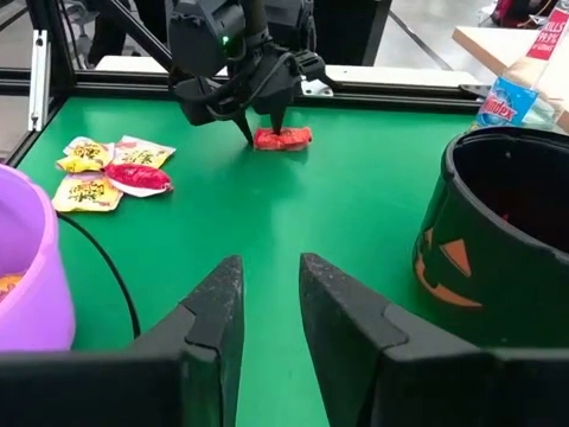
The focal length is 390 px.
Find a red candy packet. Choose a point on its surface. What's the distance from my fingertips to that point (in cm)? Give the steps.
Where the fingertips would meet: pixel (268, 277), depth ≈ 10.9 cm
Red candy packet: pixel (294, 138), depth ≈ 53.5 cm
Ahead = object depth - fingertip depth = 53.5 - 10.9 = 42.6 cm
Right of the fingertips ≈ 7.8 cm
Down from the fingertips ≈ -12.0 cm
Total distance = sqrt(ahead^2 + right^2 + down^2) = sqrt(42.6^2 + 7.8^2 + (-12.0)^2) = 44.9 cm
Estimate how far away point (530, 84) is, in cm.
43.9
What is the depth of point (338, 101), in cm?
63.8
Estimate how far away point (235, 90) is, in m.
0.471
